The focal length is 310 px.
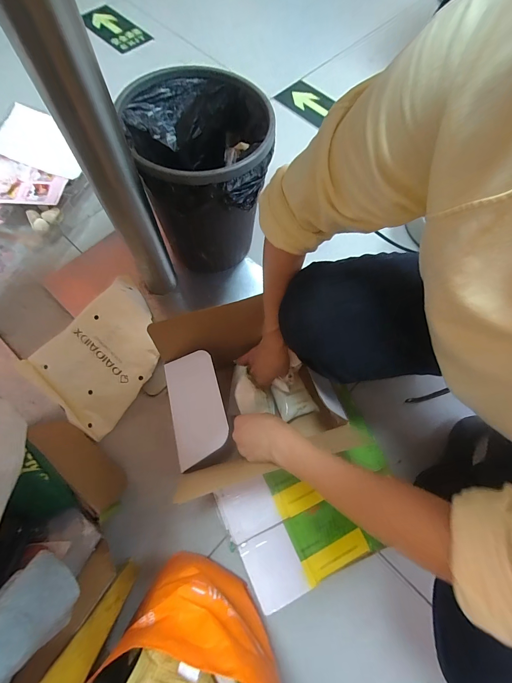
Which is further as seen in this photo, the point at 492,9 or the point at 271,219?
the point at 271,219

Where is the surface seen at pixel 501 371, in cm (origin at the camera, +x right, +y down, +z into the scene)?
(21.0, 2.6, 26.1)

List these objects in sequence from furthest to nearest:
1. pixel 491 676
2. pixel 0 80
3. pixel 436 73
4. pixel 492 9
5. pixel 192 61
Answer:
1. pixel 192 61
2. pixel 0 80
3. pixel 491 676
4. pixel 436 73
5. pixel 492 9

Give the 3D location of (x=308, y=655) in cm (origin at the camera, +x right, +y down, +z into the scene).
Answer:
(9.0, 53.9, 52.4)

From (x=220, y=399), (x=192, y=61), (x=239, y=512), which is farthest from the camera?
(x=192, y=61)

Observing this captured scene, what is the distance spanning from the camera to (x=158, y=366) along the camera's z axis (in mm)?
666

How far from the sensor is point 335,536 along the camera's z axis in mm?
556

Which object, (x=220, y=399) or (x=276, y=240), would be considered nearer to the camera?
(x=276, y=240)

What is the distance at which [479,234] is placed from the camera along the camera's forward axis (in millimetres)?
211

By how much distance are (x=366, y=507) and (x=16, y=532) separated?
50.7 cm

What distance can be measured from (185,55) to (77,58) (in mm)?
1232

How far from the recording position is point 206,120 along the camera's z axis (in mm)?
593

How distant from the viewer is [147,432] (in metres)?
0.65

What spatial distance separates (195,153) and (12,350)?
23.28 inches

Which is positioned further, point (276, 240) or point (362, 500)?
point (276, 240)

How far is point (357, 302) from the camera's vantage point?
1.149ft

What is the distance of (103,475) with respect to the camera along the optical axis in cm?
58.3

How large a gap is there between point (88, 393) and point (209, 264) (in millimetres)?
395

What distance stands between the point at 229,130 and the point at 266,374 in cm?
49.4

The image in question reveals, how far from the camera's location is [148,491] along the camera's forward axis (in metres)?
0.60

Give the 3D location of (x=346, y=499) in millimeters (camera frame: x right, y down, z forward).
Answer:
(90, 158, 305)

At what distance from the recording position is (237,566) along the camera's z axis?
0.56 m

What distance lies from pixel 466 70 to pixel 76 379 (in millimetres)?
718
